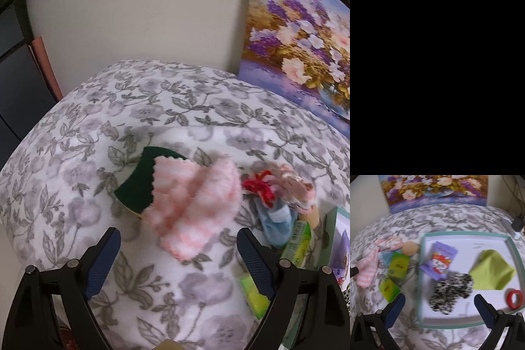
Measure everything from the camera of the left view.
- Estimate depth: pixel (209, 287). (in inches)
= 6.4
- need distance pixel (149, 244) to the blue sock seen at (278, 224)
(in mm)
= 159
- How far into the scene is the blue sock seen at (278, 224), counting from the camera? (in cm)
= 15.7
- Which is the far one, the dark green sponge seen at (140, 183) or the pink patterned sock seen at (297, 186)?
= dark green sponge
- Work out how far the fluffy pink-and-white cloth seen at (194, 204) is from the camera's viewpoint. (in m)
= 0.160
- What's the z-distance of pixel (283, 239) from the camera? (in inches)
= 5.9
